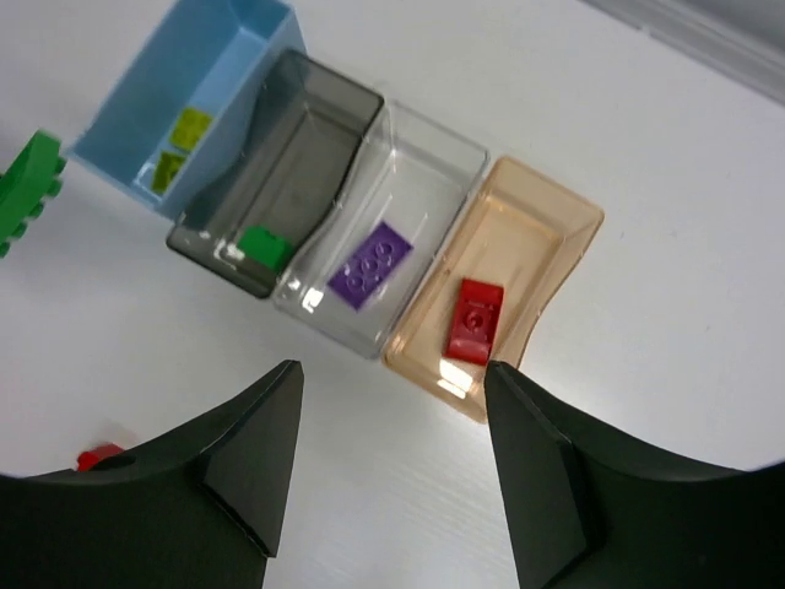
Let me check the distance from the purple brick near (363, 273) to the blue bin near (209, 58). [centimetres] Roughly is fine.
21cm
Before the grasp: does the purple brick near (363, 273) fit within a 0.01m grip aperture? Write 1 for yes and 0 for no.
0
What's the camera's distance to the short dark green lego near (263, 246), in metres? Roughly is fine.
0.35m
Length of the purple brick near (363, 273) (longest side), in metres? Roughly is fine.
0.06m
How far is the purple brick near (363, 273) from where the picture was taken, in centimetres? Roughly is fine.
36cm
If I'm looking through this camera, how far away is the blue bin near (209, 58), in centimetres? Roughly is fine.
38cm
